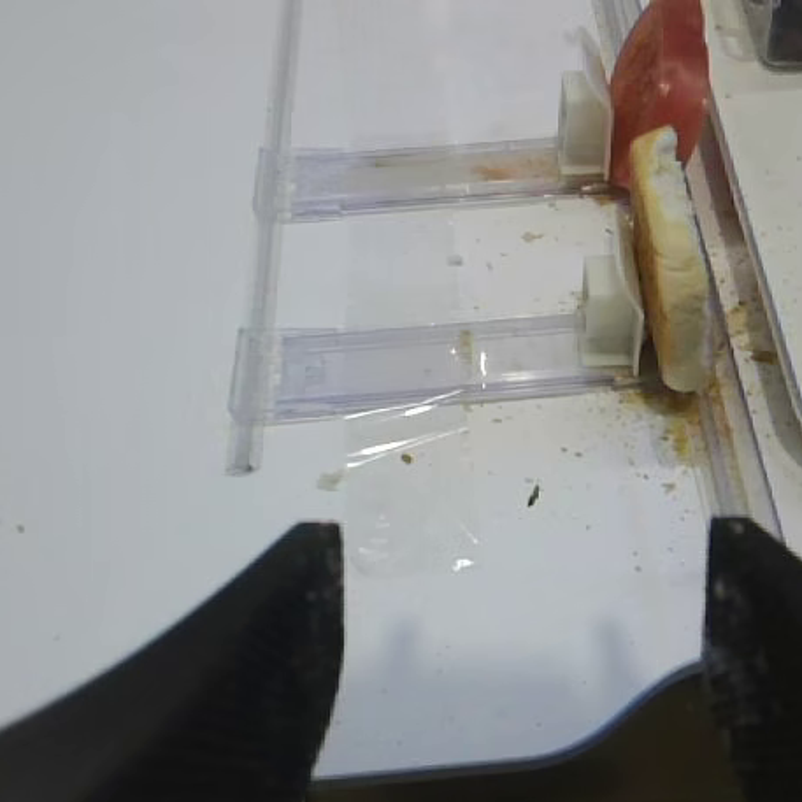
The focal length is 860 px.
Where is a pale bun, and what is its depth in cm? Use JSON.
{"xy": [669, 255], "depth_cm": 29.5}
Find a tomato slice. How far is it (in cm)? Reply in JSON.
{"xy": [658, 83], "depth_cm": 34.6}
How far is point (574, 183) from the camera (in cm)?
41.4
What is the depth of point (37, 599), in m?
0.306
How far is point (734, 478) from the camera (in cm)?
32.4
